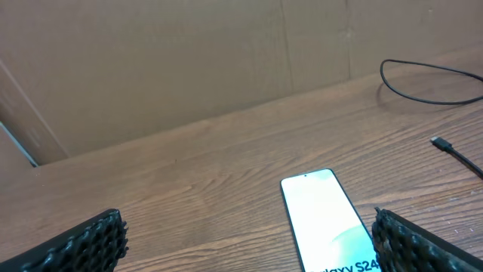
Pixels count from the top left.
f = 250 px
Is 50 centimetres more than the distance from the fingertips to the phone? (Y/N)
Y

